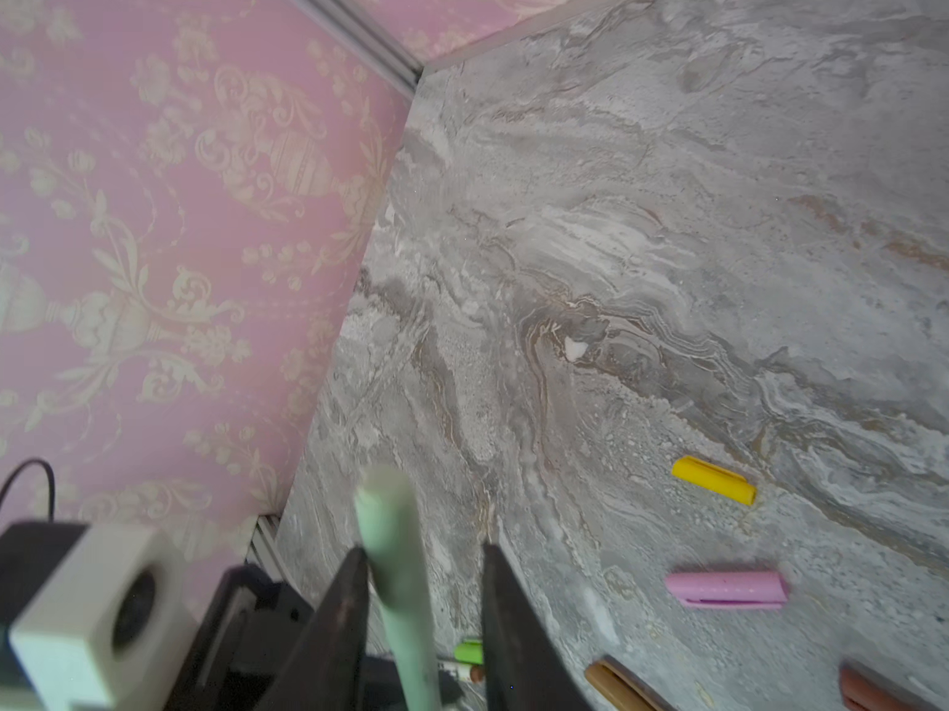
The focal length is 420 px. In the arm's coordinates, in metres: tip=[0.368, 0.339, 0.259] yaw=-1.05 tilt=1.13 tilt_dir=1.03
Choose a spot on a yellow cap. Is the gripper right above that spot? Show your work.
Yellow cap: at (695, 471)
Going straight down, the gripper lands at: (417, 569)
Error right in the image ≈ 0.006 m
Error up in the image ≈ 0.042 m
Image right, in the arm's axes = (cos(yaw), sin(yaw)) = (cos(-1.05), sin(-1.05)) = (0.498, -0.867)
Image up, in the arm's axes = (-sin(yaw), cos(yaw)) = (0.867, 0.498)
Move = error right × image right + error up × image up = 0.006 × (0.498, -0.867) + 0.042 × (0.867, 0.498) = (0.039, 0.016) m
Target = tip + move = (0.368, 0.339) + (0.039, 0.016) = (0.407, 0.355) m
Distance to move = √(0.039² + 0.016²) = 0.042 m
Lined up (within 0.02 m)? 0.042 ≥ 0.02, so no
